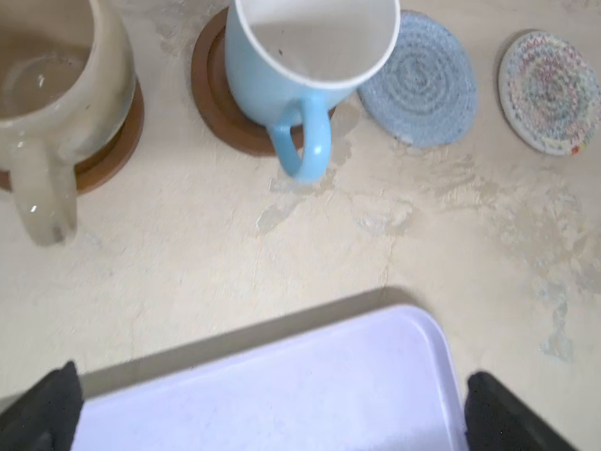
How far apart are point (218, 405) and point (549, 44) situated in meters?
0.385

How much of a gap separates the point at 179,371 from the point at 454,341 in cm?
19.7

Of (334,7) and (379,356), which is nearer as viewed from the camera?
(334,7)

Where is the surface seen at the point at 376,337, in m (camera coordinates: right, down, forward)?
(0.051, 0.070, 0.294)

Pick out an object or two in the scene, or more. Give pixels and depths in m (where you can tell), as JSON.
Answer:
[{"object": "grey-blue coaster", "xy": [426, 90], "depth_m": 0.316}, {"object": "light blue cup", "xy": [310, 20]}, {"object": "beige cup", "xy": [1, 51]}, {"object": "whitish coaster", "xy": [549, 96], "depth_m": 0.352}, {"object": "dark brown coaster", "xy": [215, 96], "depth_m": 0.262}]

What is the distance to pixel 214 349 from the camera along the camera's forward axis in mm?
264

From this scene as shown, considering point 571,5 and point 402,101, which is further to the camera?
point 571,5

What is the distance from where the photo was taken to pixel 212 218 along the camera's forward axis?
26.8 centimetres

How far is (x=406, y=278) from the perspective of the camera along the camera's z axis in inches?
12.10

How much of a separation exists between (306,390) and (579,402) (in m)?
0.221

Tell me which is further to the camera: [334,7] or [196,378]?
[196,378]

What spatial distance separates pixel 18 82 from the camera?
0.746 feet

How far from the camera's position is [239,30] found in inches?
6.68

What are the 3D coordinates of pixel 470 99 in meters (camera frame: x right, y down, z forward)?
(0.137, -0.098, 0.327)

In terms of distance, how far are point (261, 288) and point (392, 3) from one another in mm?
180

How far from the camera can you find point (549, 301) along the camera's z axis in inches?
13.50

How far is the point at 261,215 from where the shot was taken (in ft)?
0.910

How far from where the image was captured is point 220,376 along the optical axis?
262mm
